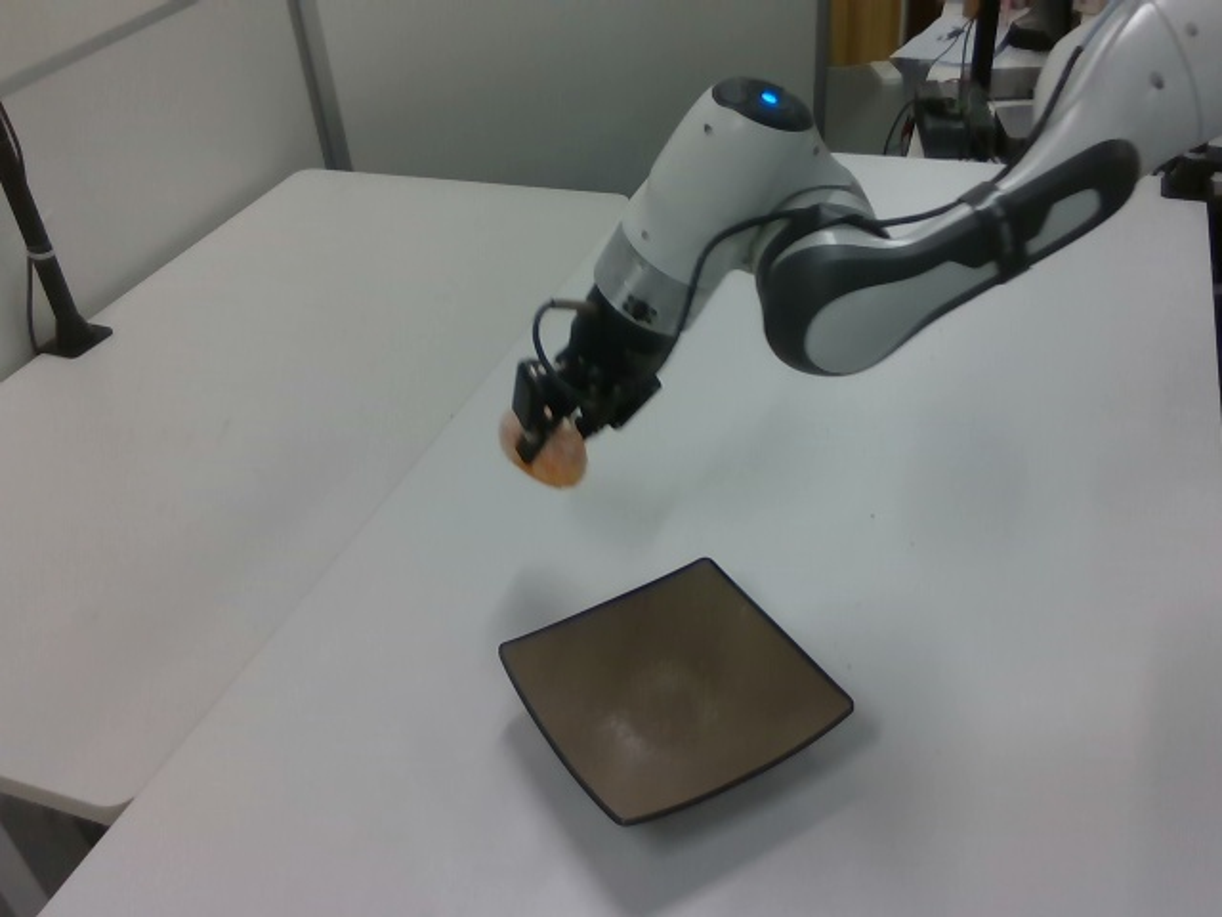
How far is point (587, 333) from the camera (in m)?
0.89
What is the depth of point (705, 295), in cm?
84.6
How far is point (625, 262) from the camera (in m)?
0.84
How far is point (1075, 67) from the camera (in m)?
0.76
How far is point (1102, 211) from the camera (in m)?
0.76
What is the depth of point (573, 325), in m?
0.90
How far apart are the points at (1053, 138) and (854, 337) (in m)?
0.18
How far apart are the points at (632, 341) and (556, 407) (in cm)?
10.1
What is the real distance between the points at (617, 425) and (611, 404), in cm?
4.0
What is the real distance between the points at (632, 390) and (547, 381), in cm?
9.5
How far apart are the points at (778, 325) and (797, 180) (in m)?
0.11
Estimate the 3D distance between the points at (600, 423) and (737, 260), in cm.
19.7
